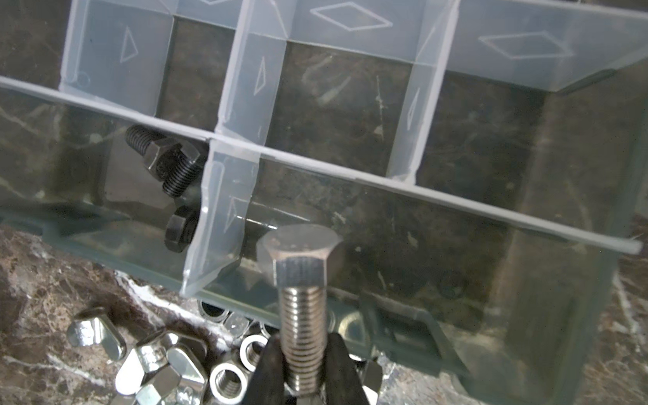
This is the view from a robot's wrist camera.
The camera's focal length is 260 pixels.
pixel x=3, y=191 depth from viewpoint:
0.169 m.
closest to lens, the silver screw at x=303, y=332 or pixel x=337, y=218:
The silver screw at x=303, y=332.
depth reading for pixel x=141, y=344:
0.147 m.
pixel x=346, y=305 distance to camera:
0.144 m.
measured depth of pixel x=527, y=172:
0.143 m.
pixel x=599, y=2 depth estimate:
0.139 m.
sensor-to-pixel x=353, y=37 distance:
0.132 m.
